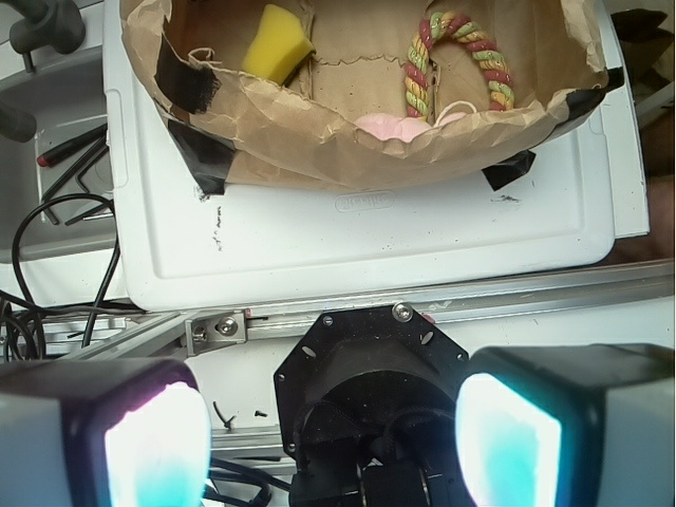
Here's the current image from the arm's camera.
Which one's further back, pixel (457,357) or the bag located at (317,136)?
Pixel (457,357).

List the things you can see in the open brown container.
There is a yellow block that looks like foam, a multicolored twisted rope loop, and a pink object with a pale string near it.

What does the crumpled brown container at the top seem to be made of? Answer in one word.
Paper

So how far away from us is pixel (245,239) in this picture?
About 29.5 centimeters.

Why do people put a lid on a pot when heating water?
A lid keeps the heat in, so the water boils faster.

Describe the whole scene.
A crumpled brown container patched with black tape sits on a white plastic lid, with a few colorful items inside it. Below it are metal rails and a black mounting plate, and two glowing gripper fingers reach in from the bottom corners. Black cables and some tools lie on the left side.

